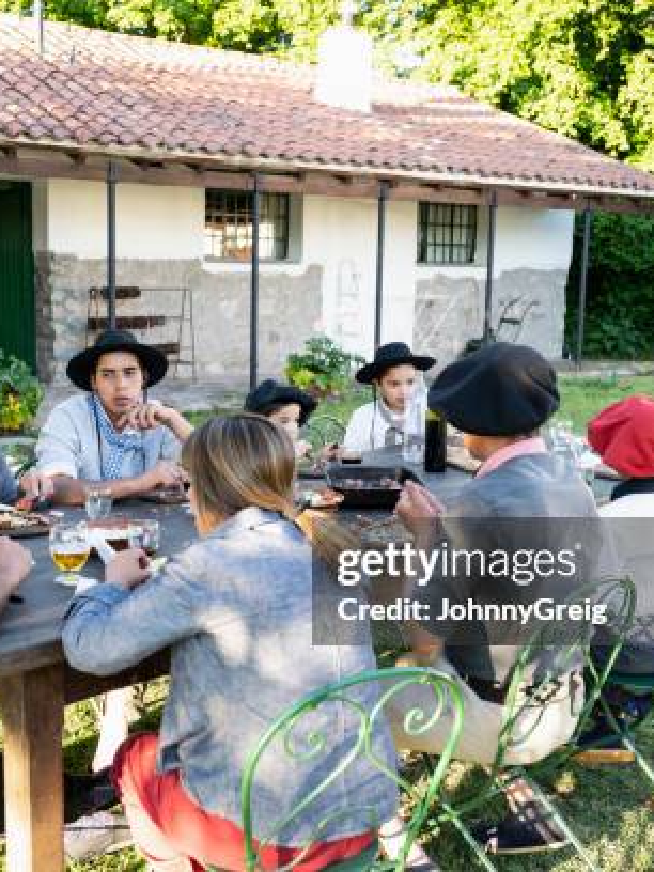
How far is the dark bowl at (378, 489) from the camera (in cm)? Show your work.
Edge pixels: (327, 481), (419, 481)
Actual span ≈ 31.6 cm
Span in the image = 419 − 327 = 92 px
Focal length ≈ 1030 px
Distance from the camera = focal length × actual span / span in the image = 1030 × 31.6 / 92 = 353.8 cm
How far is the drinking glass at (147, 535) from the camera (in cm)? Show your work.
Edge pixels: (150, 518), (150, 557)
Actual span ≈ 10.8 cm
Span in the image = 557 − 518 = 39 px
Distance from the camera = focal length × actual span / span in the image = 1030 × 10.8 / 39 = 285.2 cm
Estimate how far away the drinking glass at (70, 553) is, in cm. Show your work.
Edge pixels: (69, 521), (69, 586)
Actual span ≈ 15.8 cm
Span in the image = 586 − 521 = 65 px
Distance from the camera = focal length × actual span / span in the image = 1030 × 15.8 / 65 = 250.4 cm
